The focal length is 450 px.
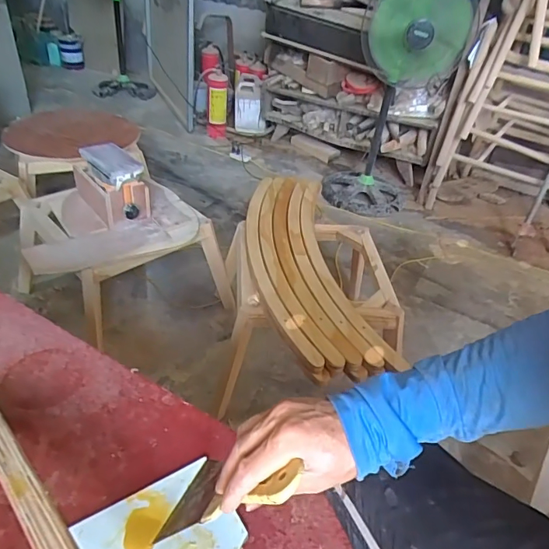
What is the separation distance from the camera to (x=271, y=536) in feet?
1.562

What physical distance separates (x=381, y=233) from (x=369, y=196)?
333 mm

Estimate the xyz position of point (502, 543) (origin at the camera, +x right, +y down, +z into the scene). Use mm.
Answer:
(184, 217, 364)

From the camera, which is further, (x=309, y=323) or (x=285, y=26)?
(x=285, y=26)

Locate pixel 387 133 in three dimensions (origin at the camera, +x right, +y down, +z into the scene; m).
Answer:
(0.660, -0.824, 2.632)

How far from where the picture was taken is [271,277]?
1235 millimetres

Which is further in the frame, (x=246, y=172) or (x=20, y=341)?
(x=246, y=172)

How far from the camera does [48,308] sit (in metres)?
1.696

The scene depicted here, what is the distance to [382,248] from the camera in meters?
2.227

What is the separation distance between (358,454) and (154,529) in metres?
0.247

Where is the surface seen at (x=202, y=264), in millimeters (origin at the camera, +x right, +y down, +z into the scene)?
(-305, -41, 1911)

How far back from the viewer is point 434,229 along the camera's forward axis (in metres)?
2.472

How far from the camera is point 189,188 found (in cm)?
251.7

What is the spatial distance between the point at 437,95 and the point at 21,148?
213.9cm

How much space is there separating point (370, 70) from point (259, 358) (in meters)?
1.917

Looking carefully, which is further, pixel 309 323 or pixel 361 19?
pixel 361 19

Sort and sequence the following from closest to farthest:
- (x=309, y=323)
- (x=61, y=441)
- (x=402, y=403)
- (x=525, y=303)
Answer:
(x=402, y=403), (x=61, y=441), (x=309, y=323), (x=525, y=303)

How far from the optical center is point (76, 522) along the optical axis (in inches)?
18.43

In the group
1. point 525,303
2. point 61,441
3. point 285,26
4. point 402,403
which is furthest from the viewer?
point 285,26

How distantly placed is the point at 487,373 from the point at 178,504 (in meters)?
0.335

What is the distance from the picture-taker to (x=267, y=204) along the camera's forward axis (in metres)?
1.559

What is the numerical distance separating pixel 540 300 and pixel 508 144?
989mm

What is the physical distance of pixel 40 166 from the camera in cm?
172.6
